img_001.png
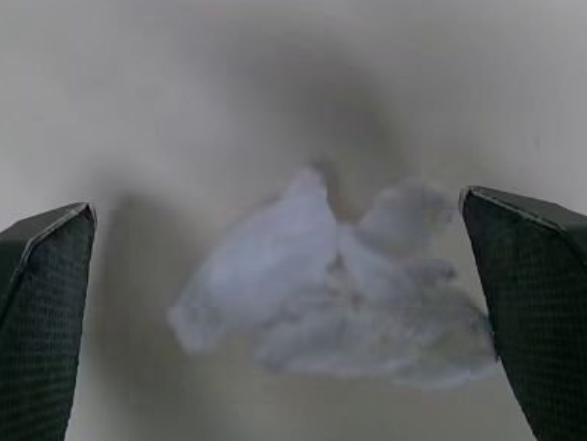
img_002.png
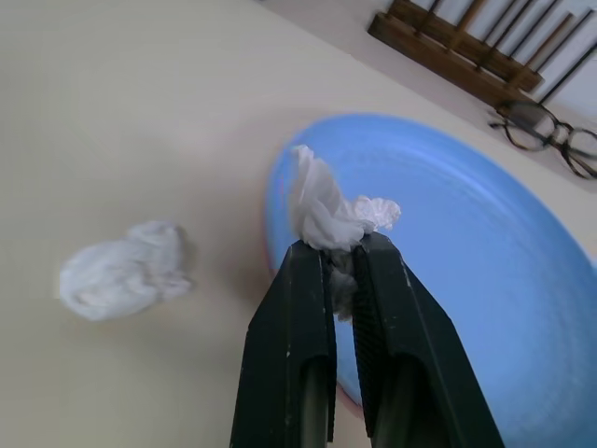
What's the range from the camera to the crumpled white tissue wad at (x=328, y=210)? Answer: around 8.9 centimetres
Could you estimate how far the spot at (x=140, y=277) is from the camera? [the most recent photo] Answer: around 14.9 centimetres
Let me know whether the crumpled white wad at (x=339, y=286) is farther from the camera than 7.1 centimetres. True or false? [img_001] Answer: true
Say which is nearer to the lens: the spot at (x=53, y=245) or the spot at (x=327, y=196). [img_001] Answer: the spot at (x=53, y=245)
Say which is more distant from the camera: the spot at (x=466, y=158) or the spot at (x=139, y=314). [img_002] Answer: the spot at (x=466, y=158)
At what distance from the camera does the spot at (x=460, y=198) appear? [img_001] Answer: around 12.1 centimetres
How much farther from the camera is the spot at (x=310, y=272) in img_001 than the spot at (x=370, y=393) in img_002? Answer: 4.5 centimetres
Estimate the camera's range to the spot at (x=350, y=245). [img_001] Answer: around 11.6 centimetres
